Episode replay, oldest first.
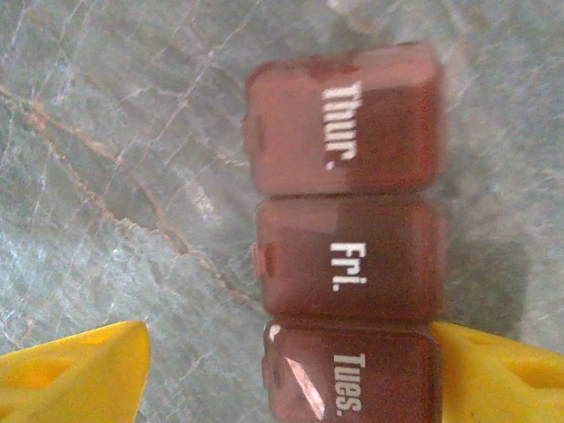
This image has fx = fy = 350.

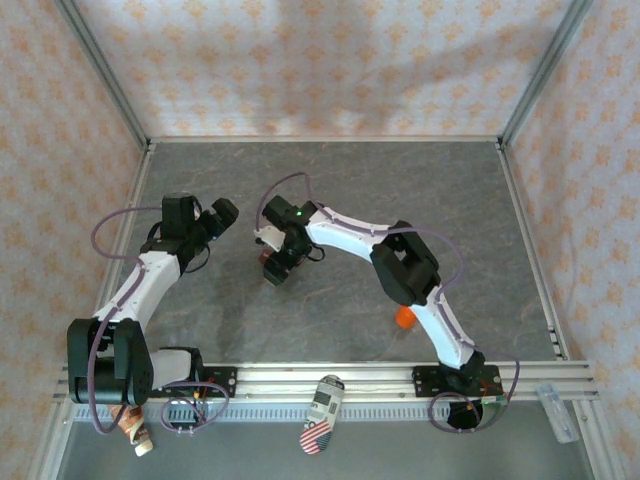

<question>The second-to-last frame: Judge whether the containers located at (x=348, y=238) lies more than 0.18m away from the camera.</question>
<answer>no</answer>
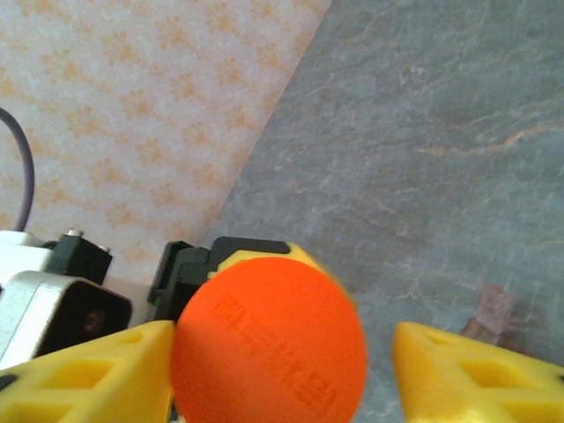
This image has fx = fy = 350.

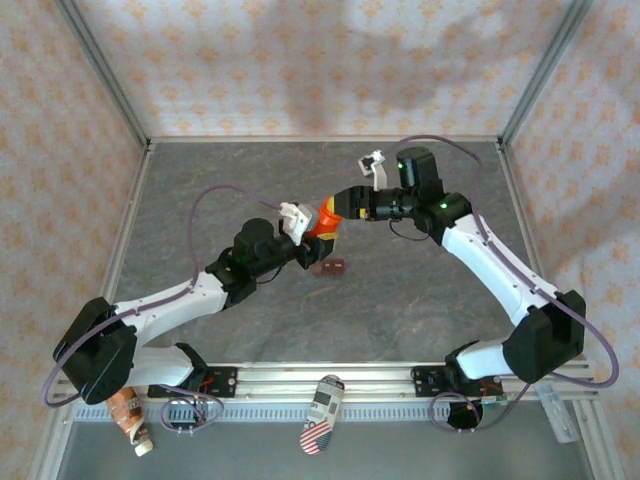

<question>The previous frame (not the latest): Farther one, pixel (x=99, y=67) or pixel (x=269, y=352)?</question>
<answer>pixel (x=99, y=67)</answer>
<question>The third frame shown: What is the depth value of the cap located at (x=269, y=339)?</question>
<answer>approx. 0.086m</answer>
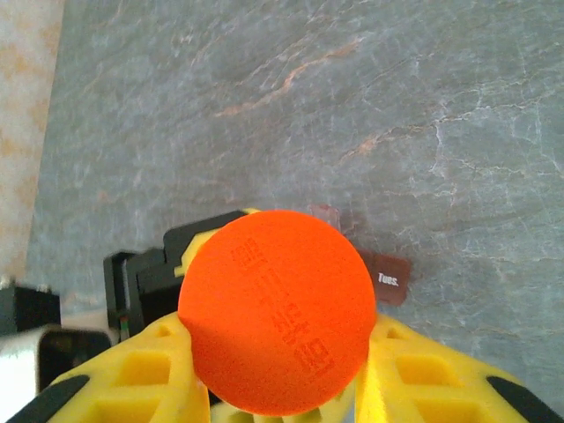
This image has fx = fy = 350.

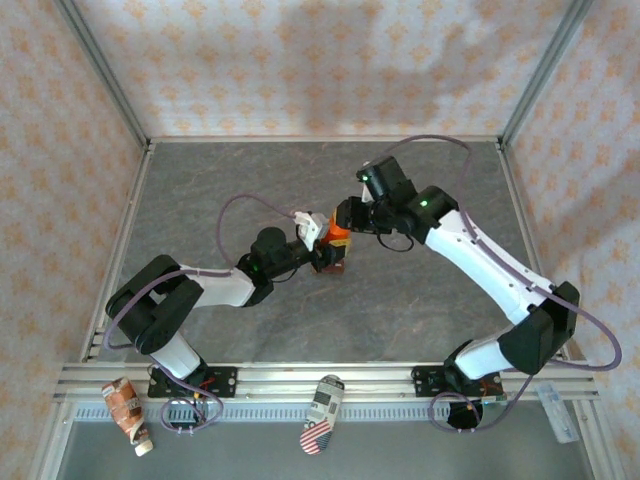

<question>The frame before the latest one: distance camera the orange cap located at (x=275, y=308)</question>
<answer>approx. 0.086m</answer>
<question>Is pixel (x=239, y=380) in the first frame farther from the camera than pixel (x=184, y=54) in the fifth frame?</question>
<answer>no</answer>
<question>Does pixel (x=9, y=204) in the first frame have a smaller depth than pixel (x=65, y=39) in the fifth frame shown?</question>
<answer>yes</answer>
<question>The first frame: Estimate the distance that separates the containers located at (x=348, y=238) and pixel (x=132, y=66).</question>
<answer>approx. 0.084m</answer>
